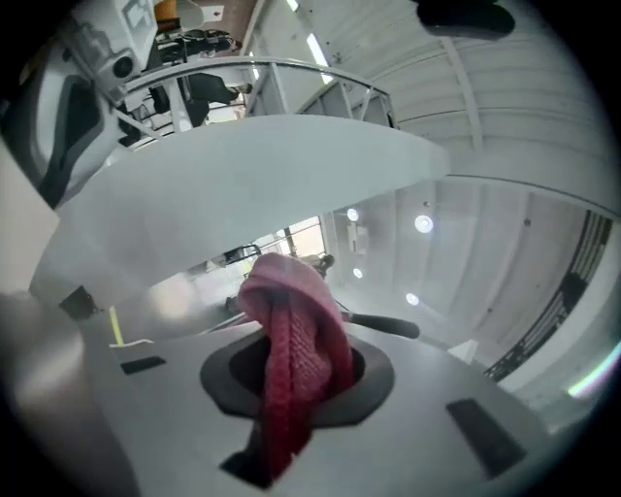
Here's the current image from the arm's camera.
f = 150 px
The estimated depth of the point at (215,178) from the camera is 27.2 cm.
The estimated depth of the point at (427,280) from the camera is 483.6 cm.
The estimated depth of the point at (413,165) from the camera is 61.7 cm.
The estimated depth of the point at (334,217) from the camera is 729.8 cm.
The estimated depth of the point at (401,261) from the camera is 559.6 cm.
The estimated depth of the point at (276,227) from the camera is 37.5 cm.
